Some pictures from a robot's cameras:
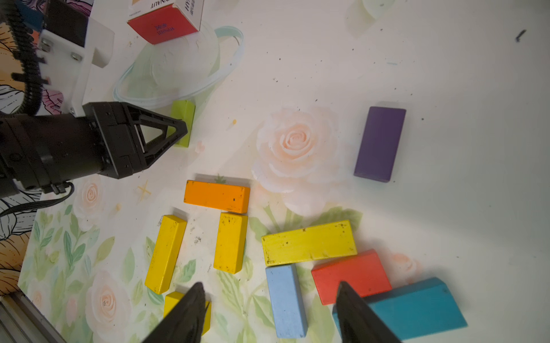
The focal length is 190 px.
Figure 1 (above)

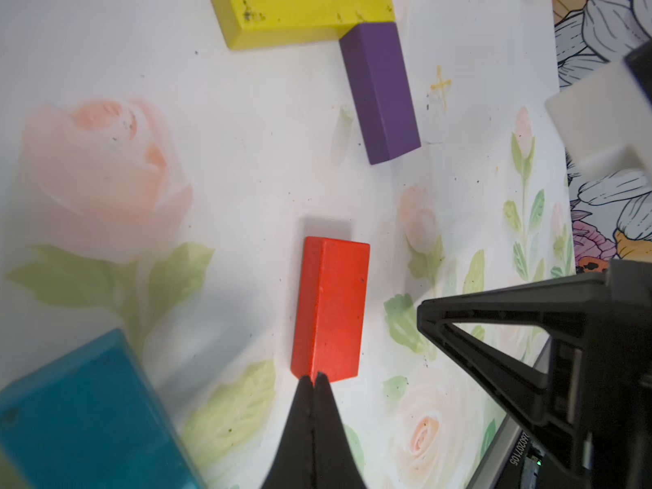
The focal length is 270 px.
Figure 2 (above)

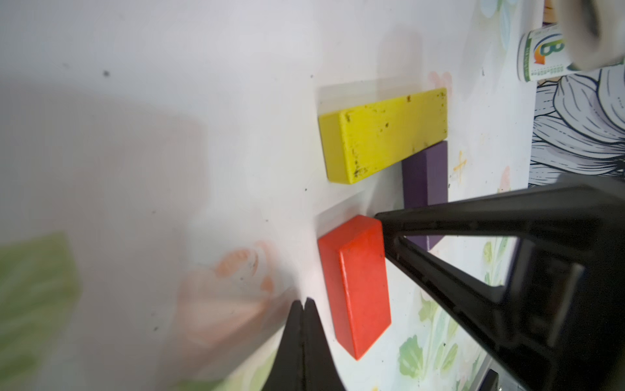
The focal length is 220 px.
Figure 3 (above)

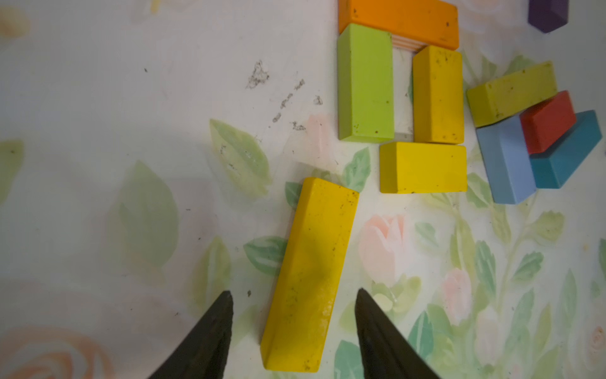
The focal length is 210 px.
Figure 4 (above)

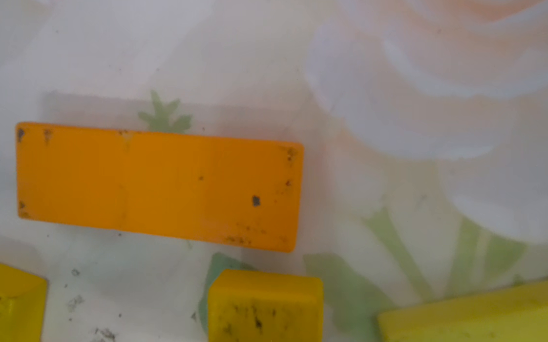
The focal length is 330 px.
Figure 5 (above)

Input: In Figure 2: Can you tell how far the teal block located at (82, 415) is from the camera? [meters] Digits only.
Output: 0.075
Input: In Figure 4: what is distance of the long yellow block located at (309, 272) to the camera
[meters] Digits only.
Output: 0.110
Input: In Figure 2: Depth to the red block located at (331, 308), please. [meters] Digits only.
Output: 0.122
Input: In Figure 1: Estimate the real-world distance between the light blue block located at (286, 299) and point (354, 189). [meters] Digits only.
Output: 0.121
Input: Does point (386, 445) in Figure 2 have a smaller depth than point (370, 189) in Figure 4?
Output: no
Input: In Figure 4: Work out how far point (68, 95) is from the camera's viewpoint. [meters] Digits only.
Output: 0.091
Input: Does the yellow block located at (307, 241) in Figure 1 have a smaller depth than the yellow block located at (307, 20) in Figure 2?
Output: no
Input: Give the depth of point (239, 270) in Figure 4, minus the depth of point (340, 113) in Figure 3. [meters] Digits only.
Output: 0.028
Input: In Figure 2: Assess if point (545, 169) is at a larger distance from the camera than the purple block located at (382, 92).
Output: yes
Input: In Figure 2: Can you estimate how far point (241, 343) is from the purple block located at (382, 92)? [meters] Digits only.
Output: 0.127
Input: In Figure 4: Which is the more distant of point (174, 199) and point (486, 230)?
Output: point (486, 230)
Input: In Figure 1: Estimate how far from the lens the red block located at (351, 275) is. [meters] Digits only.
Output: 0.168
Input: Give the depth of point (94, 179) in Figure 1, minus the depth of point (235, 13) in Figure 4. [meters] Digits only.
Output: 0.237
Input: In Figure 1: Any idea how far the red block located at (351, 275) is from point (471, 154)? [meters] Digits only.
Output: 0.137
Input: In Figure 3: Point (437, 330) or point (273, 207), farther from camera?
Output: point (437, 330)
